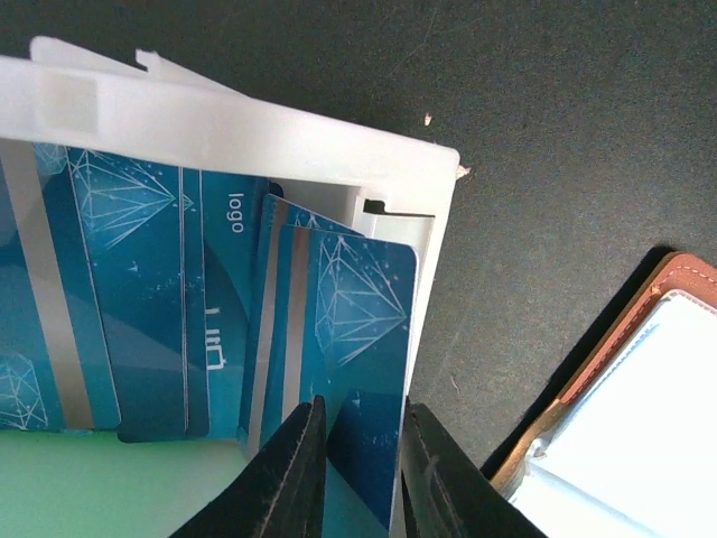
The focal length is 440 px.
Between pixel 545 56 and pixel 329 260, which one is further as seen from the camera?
pixel 545 56

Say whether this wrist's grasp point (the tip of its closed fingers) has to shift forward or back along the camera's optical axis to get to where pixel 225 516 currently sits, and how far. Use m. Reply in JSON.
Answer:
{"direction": "back", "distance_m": 0.043}

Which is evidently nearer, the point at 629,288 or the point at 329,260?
the point at 329,260

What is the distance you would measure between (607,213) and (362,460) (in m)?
0.099

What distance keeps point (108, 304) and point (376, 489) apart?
87mm

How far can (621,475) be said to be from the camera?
139 millimetres

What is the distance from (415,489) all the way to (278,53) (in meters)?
0.114

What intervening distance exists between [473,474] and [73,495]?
0.378 ft

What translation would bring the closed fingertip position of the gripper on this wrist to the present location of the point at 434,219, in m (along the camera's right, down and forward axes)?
(0.016, -0.045, 0.001)

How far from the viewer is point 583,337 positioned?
0.138 m

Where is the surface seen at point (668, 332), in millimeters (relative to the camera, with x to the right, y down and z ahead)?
(89, 17, 126)

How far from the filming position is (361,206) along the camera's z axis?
3.30 inches

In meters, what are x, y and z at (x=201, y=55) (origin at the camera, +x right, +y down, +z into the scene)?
(-0.045, -0.062, 0.125)

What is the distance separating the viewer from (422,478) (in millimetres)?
71

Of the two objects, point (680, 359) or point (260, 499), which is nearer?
point (260, 499)

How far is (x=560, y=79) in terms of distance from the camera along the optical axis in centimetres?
11.9

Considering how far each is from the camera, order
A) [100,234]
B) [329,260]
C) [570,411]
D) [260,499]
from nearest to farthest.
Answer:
[260,499] < [329,260] < [100,234] < [570,411]

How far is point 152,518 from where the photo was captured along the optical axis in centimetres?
11.7

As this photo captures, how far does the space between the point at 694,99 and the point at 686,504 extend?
0.406 ft

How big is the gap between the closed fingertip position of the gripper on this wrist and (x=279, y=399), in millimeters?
29

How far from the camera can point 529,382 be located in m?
0.144

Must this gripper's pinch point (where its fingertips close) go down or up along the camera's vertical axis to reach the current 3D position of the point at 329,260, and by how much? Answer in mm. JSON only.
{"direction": "up", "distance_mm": 36}

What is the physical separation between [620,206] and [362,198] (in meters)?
0.087

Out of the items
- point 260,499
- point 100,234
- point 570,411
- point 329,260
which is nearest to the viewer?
point 260,499

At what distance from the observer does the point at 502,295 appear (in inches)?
5.38

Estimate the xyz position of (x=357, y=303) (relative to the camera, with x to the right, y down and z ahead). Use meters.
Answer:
(0.000, 0.006, 0.088)

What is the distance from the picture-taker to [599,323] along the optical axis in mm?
137
